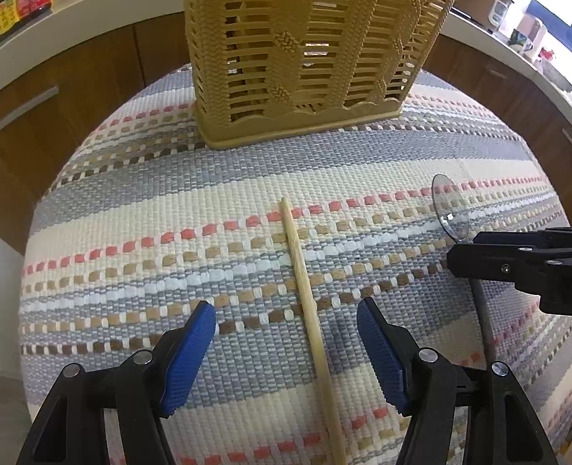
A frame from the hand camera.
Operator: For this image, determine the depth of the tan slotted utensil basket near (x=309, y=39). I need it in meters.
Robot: 0.12
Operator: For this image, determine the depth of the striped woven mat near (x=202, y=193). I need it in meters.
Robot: 0.16
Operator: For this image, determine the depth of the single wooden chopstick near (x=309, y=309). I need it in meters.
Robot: 0.13
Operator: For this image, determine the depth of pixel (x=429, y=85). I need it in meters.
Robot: 0.27
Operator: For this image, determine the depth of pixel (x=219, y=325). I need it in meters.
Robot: 0.12
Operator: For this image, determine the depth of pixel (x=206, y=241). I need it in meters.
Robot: 0.14
